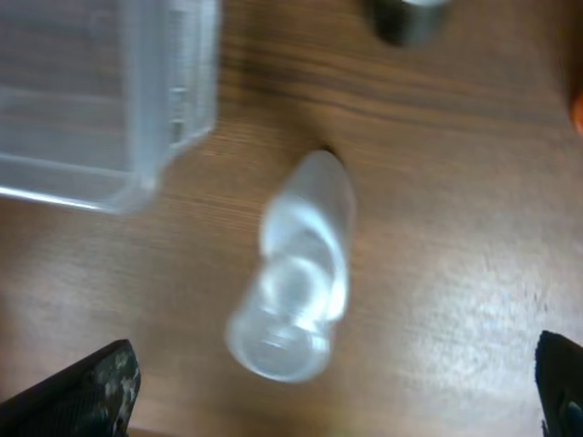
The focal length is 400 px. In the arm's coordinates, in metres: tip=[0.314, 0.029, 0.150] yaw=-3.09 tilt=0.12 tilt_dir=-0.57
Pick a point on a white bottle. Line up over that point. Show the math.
White bottle: at (288, 315)
Spot straight below the gripper: (336, 255)
Offset right in the image ≈ -0.014 m
Offset up in the image ≈ -0.009 m
Image right, in the arm's axes = (cos(yaw), sin(yaw)) = (cos(-3.09), sin(-3.09)) = (-0.999, -0.052)
Image up, in the arm's axes = (-sin(yaw), cos(yaw)) = (0.052, -0.999)
Move = offset right × image right + offset up × image up = -0.014 × (-0.999, -0.052) + (-0.009) × (0.052, -0.999) = (0.014, 0.010) m
Target = tip + move = (0.314, 0.029) + (0.014, 0.010) = (0.328, 0.039) m
Distance to move = √(0.014² + 0.010²) = 0.017 m
Lined up to begin with (within 0.02 m)? 0.017 < 0.02, so yes
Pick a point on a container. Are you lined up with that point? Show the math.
Container: at (77, 78)
Spot straight below the gripper: (336, 255)
Offset right in the image ≈ -0.167 m
Offset up in the image ≈ 0.062 m
Image right, in the arm's axes = (cos(yaw), sin(yaw)) = (cos(-3.09), sin(-3.09)) = (-0.999, -0.052)
Image up, in the arm's axes = (-sin(yaw), cos(yaw)) = (0.052, -0.999)
Move = offset right × image right + offset up × image up = -0.167 × (-0.999, -0.052) + 0.062 × (0.052, -0.999) = (0.170, -0.053) m
Target = tip + move = (0.314, 0.029) + (0.170, -0.053) = (0.484, -0.024) m
Distance to move = √(0.170² + (-0.053)²) = 0.178 m
Lined up (within 0.02 m)? 0.178 ≥ 0.02, so no
